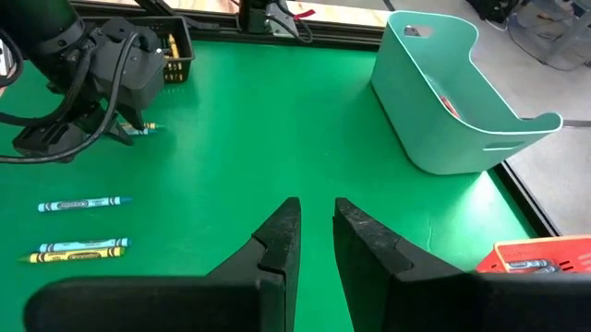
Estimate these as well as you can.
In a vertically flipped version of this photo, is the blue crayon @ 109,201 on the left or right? Left.
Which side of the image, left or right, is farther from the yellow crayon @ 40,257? Right.
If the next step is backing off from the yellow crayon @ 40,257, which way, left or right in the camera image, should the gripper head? Right.
